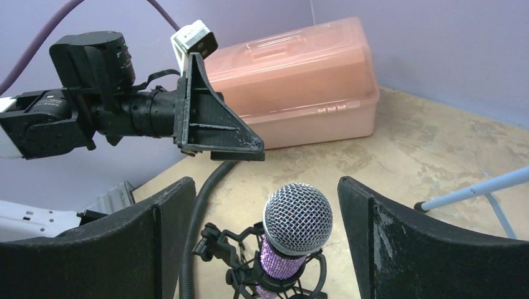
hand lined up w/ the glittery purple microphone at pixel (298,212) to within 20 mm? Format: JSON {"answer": false}
